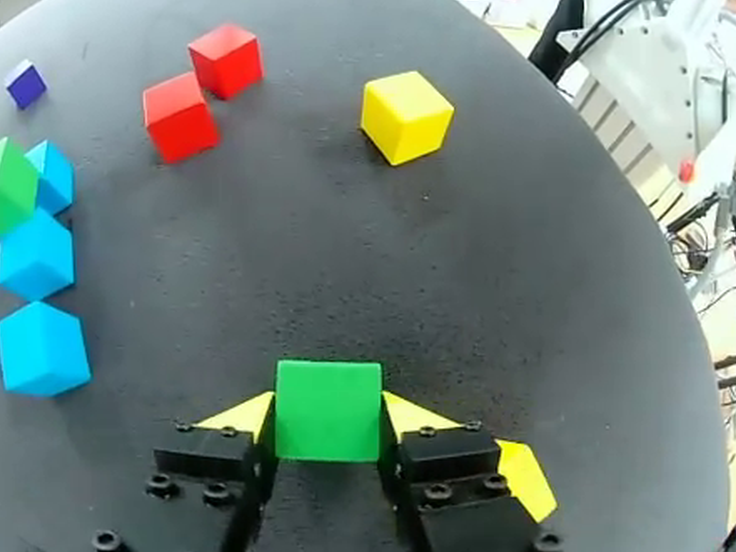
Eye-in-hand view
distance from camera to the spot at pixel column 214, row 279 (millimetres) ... 134
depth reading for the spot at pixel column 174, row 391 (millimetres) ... 116
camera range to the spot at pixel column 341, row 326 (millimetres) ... 134
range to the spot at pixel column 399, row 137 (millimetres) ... 144
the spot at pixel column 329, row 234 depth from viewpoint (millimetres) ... 147
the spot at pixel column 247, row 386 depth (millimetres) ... 121
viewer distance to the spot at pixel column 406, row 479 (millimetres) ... 68
